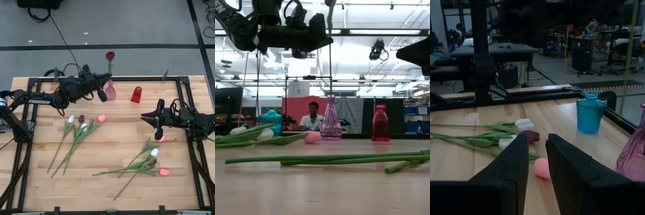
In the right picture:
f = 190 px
The width of the teal vase @ x=590, y=113 is 6.5 cm.
The camera depth at the teal vase @ x=590, y=113 is 47.0 cm.
Lengthwise, the teal vase @ x=590, y=113 comes in at around 10.2 cm.
